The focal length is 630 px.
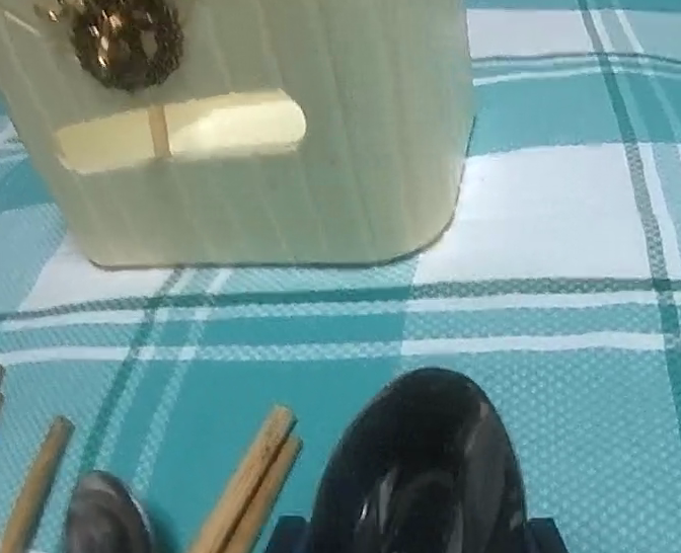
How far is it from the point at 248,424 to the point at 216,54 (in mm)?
103

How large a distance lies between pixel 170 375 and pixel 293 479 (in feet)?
0.195

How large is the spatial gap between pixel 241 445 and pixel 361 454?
0.224 feet

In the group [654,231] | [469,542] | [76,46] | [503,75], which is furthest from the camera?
[503,75]

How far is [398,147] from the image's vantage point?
181 mm

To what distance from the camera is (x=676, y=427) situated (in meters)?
0.137

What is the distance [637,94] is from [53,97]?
0.241 meters

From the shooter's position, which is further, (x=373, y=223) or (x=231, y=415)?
(x=373, y=223)

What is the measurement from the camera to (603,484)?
0.431 ft

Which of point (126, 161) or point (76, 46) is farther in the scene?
point (126, 161)

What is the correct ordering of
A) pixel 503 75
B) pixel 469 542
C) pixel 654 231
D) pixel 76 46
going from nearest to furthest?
pixel 469 542 → pixel 76 46 → pixel 654 231 → pixel 503 75

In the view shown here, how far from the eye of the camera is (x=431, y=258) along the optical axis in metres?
0.202

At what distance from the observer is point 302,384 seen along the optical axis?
0.577 ft

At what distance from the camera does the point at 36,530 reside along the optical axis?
0.158 m

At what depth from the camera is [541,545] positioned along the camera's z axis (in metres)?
0.098

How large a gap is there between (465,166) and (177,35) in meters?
0.123

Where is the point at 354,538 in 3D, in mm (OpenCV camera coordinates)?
(2, 42, 95)

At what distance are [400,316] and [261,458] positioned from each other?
0.199 feet

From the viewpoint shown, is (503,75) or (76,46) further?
(503,75)

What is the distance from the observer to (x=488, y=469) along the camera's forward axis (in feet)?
0.330

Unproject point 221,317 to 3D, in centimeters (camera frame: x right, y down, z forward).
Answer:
(-4.0, 1.3, 20.4)

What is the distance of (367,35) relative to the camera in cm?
15.6

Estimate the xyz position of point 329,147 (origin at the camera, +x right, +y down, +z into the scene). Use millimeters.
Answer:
(-4, -37, 178)
